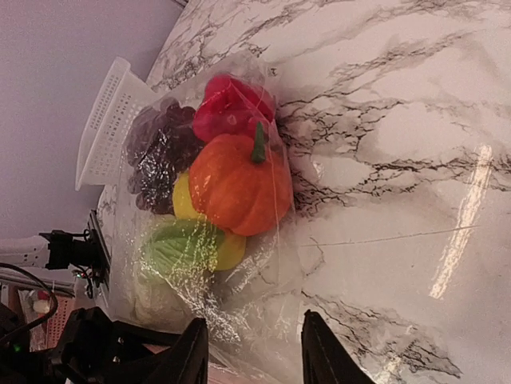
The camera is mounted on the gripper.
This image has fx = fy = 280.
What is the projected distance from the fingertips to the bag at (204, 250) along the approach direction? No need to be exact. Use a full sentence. The fingertips would come level with the bag at (204, 250) after a forward move of 97mm.
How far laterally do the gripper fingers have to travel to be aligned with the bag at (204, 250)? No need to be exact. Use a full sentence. Taken left-right from the claw, the bag at (204, 250) is located 33mm left.
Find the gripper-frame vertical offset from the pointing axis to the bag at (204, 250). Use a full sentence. For the arm to point straight at the bag at (204, 250), its up/down shift in gripper coordinates is 39mm down.
